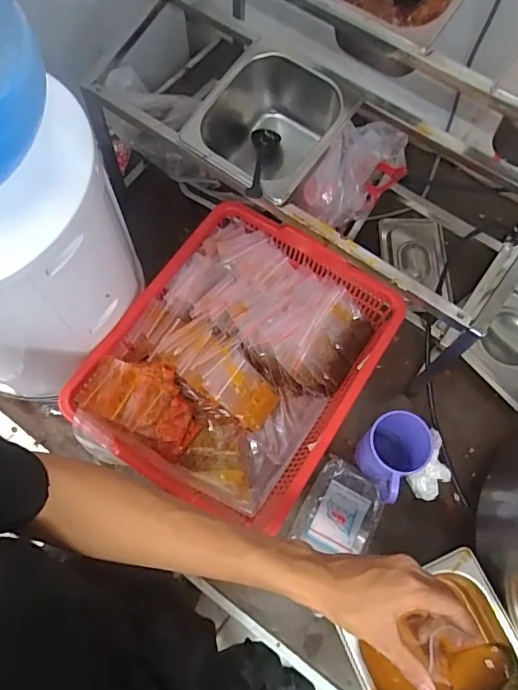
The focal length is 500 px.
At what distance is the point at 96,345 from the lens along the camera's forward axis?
25.17 inches

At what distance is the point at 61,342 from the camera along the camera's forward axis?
0.576 meters

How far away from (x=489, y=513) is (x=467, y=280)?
35.4 cm

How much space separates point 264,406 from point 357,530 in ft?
0.677

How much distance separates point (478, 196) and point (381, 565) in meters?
0.650

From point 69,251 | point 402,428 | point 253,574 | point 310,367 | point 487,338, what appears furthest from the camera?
point 487,338

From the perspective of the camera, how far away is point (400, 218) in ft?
2.790

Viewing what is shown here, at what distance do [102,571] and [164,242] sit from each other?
73.3 cm

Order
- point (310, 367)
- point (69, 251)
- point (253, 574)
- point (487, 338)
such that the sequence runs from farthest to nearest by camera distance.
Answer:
point (487, 338)
point (310, 367)
point (69, 251)
point (253, 574)

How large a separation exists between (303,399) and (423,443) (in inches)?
7.62

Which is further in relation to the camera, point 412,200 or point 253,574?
point 412,200

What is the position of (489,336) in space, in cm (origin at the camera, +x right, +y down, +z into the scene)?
(35.6, -1.3, 76.6)

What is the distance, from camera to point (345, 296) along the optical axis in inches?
28.98

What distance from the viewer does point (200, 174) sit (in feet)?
2.398

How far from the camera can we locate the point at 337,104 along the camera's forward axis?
0.612 m

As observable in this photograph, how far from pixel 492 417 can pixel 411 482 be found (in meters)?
0.169

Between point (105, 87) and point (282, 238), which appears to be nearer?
point (105, 87)

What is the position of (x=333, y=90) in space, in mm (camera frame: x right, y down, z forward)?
(90, -309, 602)

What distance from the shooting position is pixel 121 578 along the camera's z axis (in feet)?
1.460

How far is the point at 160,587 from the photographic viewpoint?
1.597ft

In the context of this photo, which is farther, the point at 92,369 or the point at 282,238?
the point at 282,238

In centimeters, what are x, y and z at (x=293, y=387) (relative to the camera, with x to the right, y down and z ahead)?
(5.0, 6.2, 72.0)

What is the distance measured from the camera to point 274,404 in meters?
0.715
